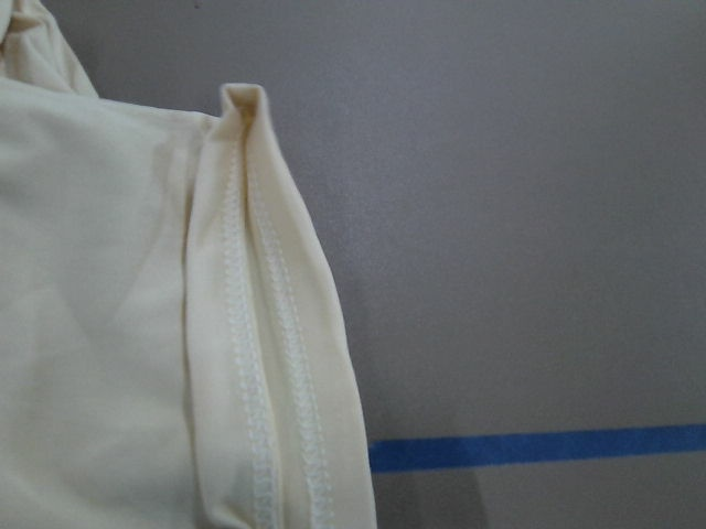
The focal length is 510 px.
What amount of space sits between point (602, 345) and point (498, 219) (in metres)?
0.066

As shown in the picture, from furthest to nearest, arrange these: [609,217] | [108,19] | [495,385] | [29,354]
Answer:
[609,217], [108,19], [495,385], [29,354]

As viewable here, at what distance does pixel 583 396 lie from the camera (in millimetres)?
196

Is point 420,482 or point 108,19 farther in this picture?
point 108,19

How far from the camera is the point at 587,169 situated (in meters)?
0.245

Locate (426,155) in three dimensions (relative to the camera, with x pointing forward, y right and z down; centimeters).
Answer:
(22.3, 3.1, -4.7)

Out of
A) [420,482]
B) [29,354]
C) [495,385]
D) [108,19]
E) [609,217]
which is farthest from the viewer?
[609,217]

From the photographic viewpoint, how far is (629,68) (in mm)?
285

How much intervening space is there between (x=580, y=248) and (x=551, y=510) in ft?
0.358

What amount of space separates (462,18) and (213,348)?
0.212 meters

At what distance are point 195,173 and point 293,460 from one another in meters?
0.105

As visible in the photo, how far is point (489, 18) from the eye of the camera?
27.1cm

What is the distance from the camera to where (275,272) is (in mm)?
173

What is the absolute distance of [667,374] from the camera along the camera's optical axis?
0.210 meters

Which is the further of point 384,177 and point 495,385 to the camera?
point 384,177

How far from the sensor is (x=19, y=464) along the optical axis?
0.430 feet

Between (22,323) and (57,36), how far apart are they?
11.8 centimetres

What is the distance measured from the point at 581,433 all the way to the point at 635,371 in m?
0.039

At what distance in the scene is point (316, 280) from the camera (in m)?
0.173

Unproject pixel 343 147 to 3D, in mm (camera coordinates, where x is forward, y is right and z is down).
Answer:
(214, -5, -49)

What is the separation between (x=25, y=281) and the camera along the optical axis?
0.500 ft

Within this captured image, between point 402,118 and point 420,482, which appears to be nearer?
point 420,482

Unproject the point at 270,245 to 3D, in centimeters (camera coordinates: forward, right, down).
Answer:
(17.6, -2.9, -0.6)
